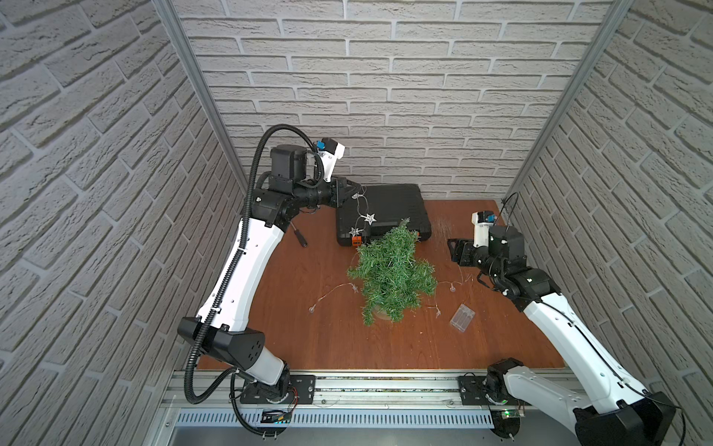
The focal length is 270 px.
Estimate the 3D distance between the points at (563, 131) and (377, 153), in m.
0.66
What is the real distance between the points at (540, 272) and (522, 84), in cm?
66.6
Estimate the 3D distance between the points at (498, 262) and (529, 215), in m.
0.66
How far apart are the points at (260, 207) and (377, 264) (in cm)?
31.4
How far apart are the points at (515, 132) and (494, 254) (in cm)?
66.9
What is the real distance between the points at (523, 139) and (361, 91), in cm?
64.8
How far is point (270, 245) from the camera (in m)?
0.47
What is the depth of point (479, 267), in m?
0.65
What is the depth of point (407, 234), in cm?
70.2
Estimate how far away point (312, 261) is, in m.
1.03
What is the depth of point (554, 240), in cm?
96.2
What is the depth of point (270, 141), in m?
1.04
